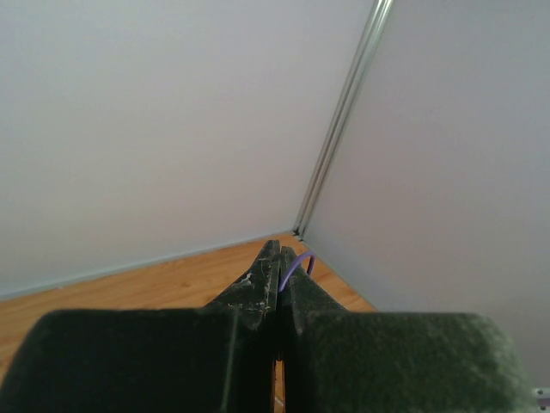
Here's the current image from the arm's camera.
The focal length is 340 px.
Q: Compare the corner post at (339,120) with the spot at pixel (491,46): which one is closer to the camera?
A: the spot at pixel (491,46)
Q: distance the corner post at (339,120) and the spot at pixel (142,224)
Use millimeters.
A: 584 millimeters
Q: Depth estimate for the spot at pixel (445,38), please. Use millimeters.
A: 725 millimeters
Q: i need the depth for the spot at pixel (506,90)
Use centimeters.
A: 65.5 centimeters
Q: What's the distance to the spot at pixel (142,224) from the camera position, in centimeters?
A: 72.7 centimeters
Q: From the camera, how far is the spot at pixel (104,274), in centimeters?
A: 71.1 centimeters
